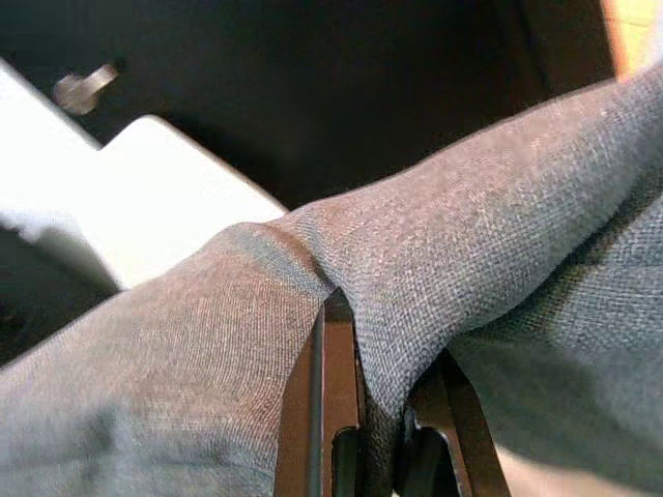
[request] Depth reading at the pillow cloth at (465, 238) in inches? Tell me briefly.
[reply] Close to 2.8 inches.
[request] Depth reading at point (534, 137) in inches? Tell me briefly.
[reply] Close to 3.0 inches.
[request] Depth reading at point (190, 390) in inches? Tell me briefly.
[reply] Close to 4.2 inches.
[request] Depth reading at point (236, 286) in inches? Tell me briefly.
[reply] Close to 4.9 inches.
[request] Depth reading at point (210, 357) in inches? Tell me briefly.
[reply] Close to 4.4 inches.
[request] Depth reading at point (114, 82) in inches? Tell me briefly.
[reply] Close to 30.1 inches.
